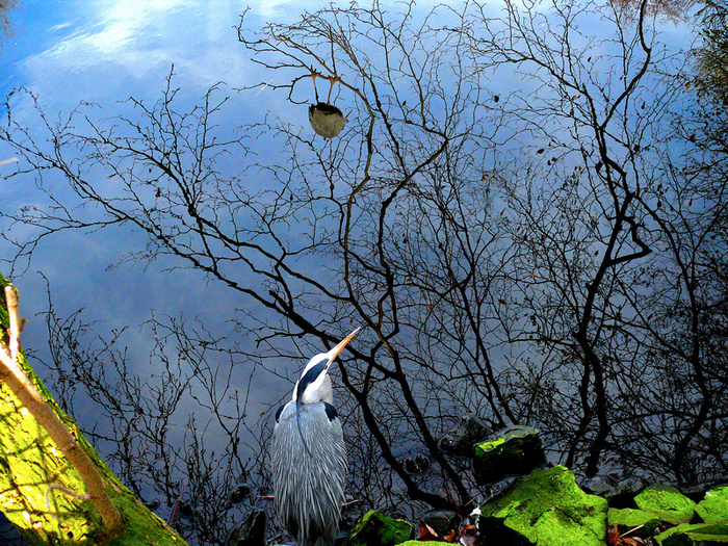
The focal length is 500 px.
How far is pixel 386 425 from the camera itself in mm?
3715

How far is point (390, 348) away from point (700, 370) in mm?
2127

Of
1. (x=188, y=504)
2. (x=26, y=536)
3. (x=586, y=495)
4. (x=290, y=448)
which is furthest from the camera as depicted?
(x=188, y=504)

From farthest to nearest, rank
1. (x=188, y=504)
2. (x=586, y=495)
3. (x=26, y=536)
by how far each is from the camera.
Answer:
(x=188, y=504), (x=586, y=495), (x=26, y=536)

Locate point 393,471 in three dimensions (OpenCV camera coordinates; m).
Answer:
(0.21, 1.40, 3.55)

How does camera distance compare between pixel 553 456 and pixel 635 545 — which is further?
pixel 553 456

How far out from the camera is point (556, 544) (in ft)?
4.78

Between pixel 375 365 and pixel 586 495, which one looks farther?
pixel 375 365

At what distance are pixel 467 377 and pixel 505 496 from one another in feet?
6.81

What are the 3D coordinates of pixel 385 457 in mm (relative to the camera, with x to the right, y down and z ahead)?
(152, 1309, 3582)

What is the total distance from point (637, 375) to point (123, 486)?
11.3 feet

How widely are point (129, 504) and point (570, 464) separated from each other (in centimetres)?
301

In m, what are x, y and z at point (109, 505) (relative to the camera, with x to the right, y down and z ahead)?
(-0.65, 0.59, 1.28)

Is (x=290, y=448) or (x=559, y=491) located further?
(x=290, y=448)

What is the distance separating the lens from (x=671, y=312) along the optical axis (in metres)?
3.72

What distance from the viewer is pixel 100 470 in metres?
1.52

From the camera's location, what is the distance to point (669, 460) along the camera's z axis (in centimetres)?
337

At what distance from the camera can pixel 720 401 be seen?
3.42 m

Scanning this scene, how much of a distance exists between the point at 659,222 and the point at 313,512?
315 cm

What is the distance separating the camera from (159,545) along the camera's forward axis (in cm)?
136

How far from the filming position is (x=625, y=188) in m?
3.63

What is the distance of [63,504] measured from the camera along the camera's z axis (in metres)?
1.29

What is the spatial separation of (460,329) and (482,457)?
154 centimetres
